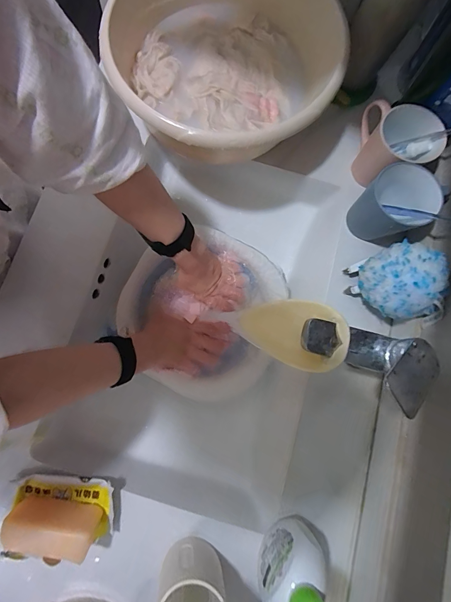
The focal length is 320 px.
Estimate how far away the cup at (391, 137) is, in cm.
48.9
